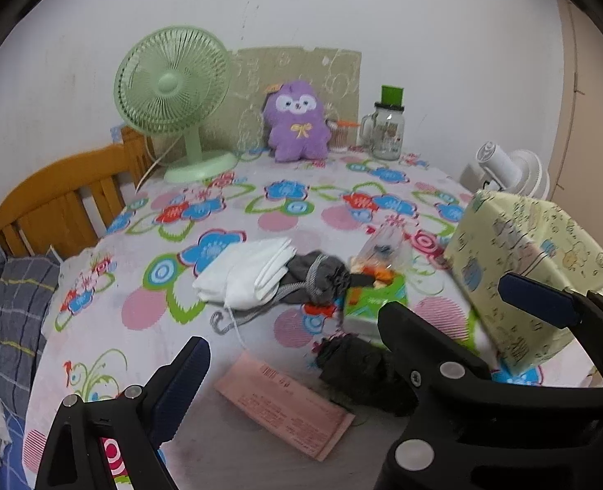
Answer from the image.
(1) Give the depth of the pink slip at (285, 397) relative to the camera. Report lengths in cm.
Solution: 14.4 cm.
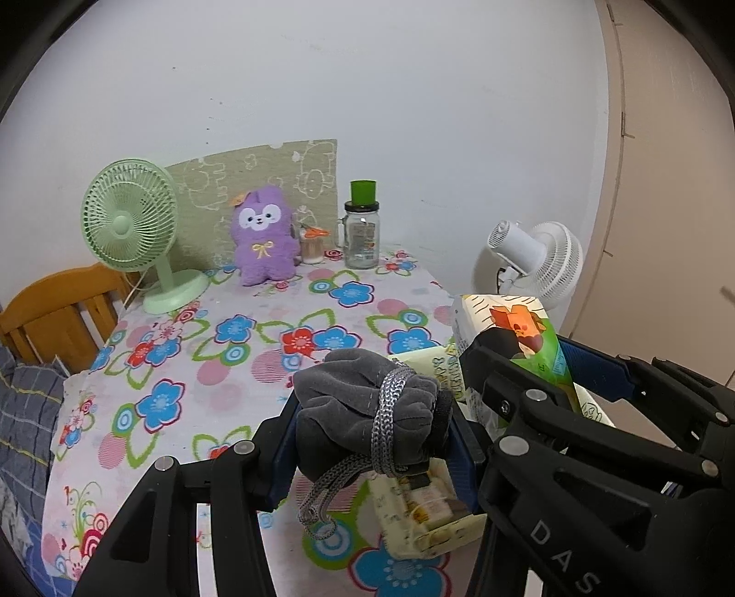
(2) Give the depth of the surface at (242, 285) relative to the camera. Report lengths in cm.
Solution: 54.6 cm.
